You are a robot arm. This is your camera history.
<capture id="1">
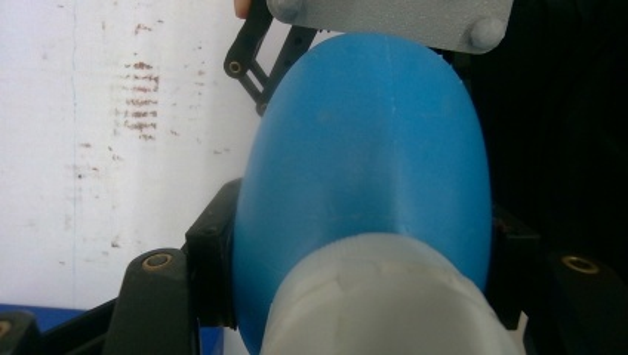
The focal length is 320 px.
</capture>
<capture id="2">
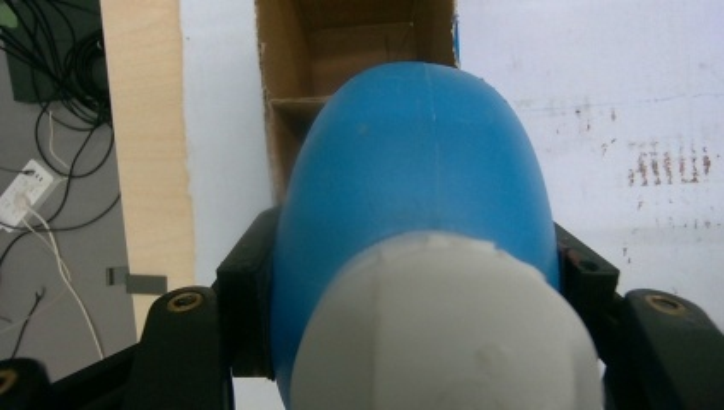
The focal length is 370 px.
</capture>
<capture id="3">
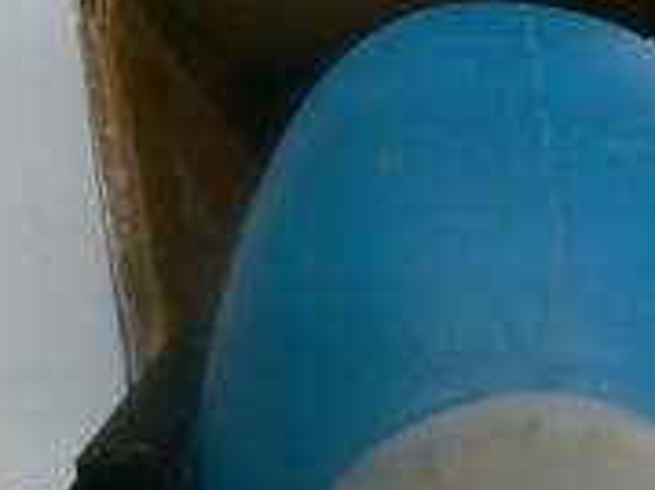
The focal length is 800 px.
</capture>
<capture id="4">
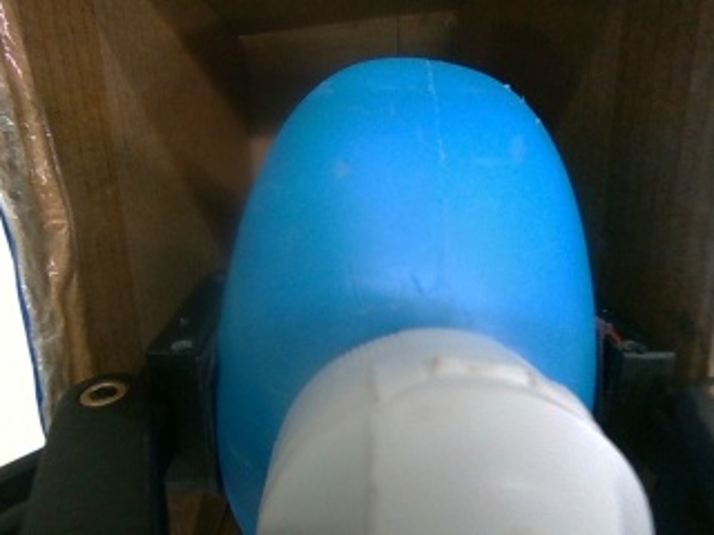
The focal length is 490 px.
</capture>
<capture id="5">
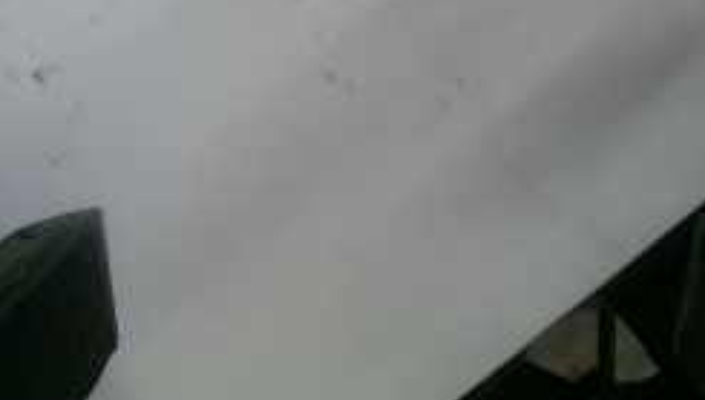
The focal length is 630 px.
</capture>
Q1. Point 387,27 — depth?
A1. About 327 mm.

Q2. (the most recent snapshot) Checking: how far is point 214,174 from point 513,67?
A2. About 170 mm.

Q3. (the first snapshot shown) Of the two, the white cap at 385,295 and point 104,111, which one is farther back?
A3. Point 104,111.

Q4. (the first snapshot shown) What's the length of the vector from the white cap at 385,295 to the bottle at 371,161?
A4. About 29 mm.

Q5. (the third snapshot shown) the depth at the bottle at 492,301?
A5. About 71 mm.

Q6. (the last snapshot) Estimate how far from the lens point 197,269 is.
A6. About 341 mm.

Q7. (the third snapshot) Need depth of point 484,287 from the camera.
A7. About 71 mm.

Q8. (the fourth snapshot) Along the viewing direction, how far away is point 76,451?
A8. About 60 mm.

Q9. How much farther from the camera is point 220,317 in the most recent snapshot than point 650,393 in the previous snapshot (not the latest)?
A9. 267 mm.

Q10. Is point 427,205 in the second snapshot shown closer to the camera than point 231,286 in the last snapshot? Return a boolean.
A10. True

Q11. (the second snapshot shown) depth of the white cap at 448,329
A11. About 54 mm.

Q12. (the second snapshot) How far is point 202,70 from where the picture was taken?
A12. About 325 mm.

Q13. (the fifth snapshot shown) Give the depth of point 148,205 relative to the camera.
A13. About 335 mm.

